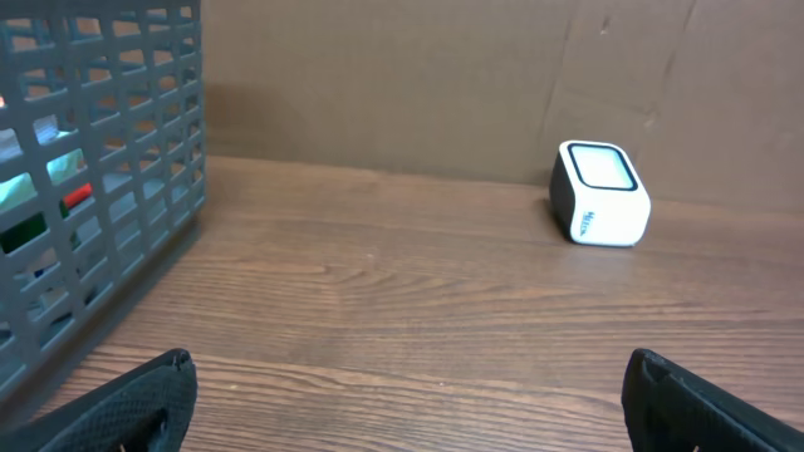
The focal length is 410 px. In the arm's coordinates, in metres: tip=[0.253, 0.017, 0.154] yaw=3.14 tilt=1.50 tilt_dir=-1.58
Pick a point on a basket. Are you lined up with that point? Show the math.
Basket: at (104, 148)
Spot straight below the gripper: below the picture
Offset right in the picture ~ -0.191 m
Offset up in the picture ~ 0.188 m
Picture right, in the arm's axes = (cos(yaw), sin(yaw)) = (cos(3.14), sin(3.14)) = (-1.000, 0.002)
Picture up, in the arm's axes = (-sin(yaw), cos(yaw)) = (-0.002, -1.000)
Move = offset right * picture right + offset up * picture up = -0.191 * (-1.000, 0.002) + 0.188 * (-0.002, -1.000) = (0.191, -0.188) m
Goal = tip + move = (0.253, 0.017) + (0.191, -0.188) = (0.444, -0.171) m
Length of the move = sqrt(0.191**2 + (-0.188)**2) = 0.268 m
Lined up (within 0.02 m)? 0.268 >= 0.02, so no
